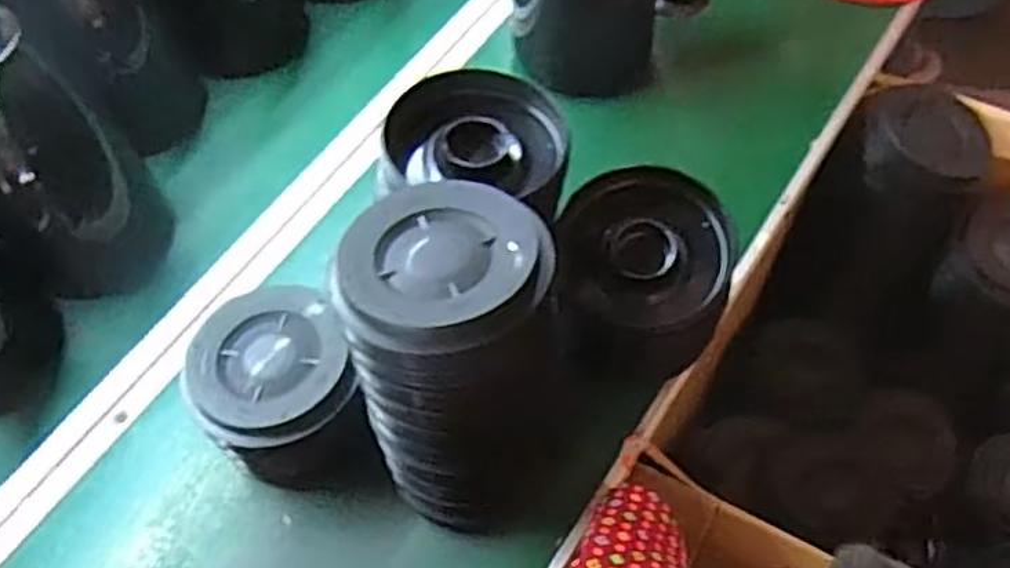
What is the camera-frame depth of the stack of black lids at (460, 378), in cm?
55.3
